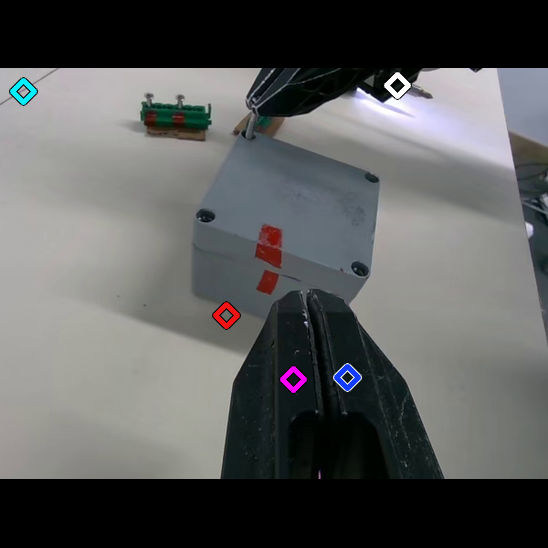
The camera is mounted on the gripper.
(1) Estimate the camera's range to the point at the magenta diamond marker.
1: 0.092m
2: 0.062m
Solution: 2: 0.062m
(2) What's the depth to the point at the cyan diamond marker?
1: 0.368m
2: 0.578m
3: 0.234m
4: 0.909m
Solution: 3: 0.234m
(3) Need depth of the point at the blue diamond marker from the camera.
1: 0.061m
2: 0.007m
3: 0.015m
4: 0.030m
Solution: 1: 0.061m
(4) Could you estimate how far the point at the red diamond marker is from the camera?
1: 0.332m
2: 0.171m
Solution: 2: 0.171m
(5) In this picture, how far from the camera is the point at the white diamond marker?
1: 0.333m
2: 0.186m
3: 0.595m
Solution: 2: 0.186m
